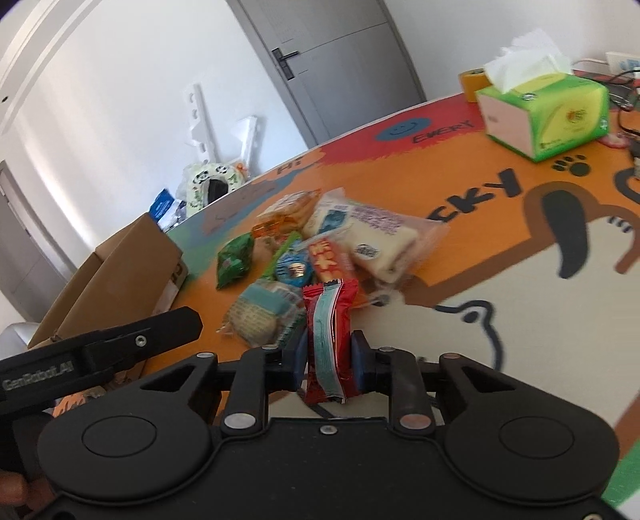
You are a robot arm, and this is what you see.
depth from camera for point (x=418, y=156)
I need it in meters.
0.327m from the camera.
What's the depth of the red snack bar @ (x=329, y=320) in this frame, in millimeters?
Approximately 124mm.
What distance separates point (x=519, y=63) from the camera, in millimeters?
Close to 201mm.
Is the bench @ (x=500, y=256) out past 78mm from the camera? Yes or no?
yes
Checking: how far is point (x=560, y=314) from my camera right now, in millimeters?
That's 120mm.
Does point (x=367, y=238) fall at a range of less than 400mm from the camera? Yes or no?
yes
